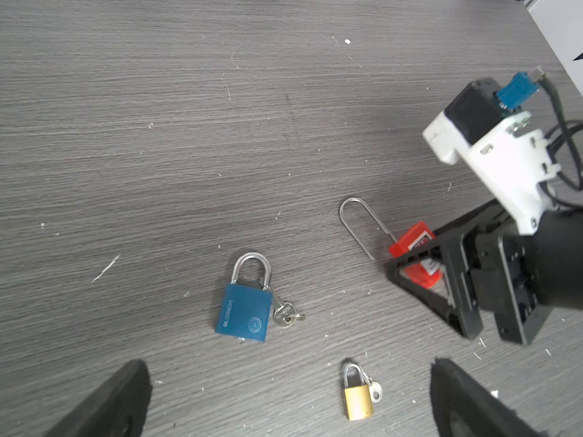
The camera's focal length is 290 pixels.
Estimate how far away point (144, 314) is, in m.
0.21
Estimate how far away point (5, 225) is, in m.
0.21
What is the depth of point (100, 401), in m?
0.07
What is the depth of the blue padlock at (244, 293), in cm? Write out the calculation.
Real size ≈ 3.6 cm
Opposite edges: (225, 290), (271, 299)
Apparent size = sqrt((271 - 225)^2 + (299 - 290)^2) = 47 px
Distance = focal length * real size / apparent size = 290 * 3.6 / 47 = 22.2 cm
